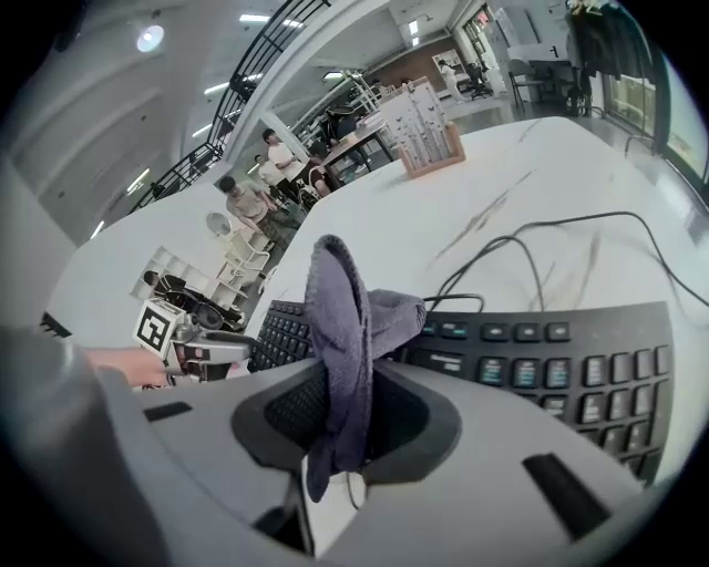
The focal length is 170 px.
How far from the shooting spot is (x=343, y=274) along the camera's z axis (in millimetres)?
96

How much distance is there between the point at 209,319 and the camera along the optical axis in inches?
78.32

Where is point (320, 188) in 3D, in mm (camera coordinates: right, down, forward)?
(-339, -958, 1648)

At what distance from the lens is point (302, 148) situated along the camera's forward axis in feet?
11.242

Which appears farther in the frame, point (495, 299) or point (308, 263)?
point (308, 263)

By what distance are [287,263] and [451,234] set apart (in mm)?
353

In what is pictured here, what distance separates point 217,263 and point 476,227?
3933mm

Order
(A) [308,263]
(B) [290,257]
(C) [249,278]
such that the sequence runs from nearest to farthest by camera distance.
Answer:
(A) [308,263] → (B) [290,257] → (C) [249,278]

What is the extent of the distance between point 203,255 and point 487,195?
3981mm

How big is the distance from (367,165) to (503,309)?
8.519 feet

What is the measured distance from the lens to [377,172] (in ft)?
1.220

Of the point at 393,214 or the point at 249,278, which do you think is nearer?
the point at 393,214

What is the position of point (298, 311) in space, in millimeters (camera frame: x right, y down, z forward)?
(-70, 44, 209)

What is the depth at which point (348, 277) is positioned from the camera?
0.096 m

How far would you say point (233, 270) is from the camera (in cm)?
293.2

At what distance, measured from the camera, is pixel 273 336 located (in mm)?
221

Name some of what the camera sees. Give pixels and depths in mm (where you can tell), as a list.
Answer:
- keyboard (554,361)
- cloth (345,320)
- cable (524,243)
- wooden holder (427,133): 202 mm

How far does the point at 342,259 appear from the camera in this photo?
0.316 ft
